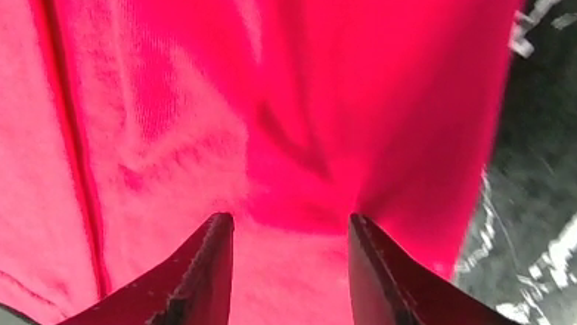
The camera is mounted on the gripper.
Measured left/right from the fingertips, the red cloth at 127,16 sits four centimetres to the left.
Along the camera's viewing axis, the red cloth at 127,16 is fifteen centimetres out.
